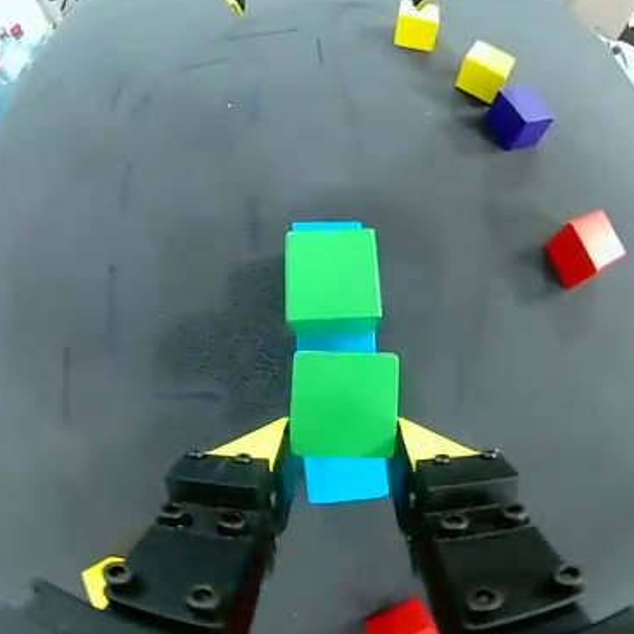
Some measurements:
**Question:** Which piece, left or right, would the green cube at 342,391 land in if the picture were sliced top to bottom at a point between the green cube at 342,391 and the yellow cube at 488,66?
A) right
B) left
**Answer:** B) left

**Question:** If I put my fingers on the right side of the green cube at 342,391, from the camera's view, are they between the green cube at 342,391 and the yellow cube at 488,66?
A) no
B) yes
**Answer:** B) yes

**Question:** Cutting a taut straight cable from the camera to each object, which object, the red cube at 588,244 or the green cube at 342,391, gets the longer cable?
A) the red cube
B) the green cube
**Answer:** A) the red cube

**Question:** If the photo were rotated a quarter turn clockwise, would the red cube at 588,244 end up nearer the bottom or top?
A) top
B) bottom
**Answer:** B) bottom

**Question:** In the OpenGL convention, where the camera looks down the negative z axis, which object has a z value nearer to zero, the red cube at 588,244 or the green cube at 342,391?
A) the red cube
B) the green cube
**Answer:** B) the green cube

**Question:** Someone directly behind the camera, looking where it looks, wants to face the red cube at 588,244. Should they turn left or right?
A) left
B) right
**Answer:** B) right

